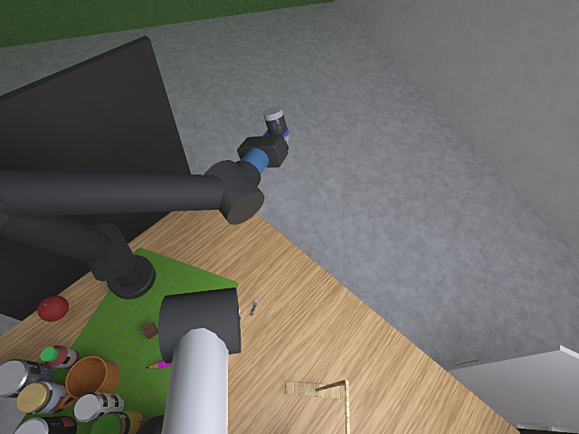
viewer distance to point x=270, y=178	233.5 centimeters.
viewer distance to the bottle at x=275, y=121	80.5 centimeters.
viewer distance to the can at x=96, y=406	63.2 centimeters.
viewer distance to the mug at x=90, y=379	76.7 centimeters.
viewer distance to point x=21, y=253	92.6 centimeters.
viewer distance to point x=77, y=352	79.3 centimeters.
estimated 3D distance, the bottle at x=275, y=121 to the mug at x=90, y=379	79.3 centimeters.
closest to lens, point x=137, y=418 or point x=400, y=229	Point x=137, y=418.
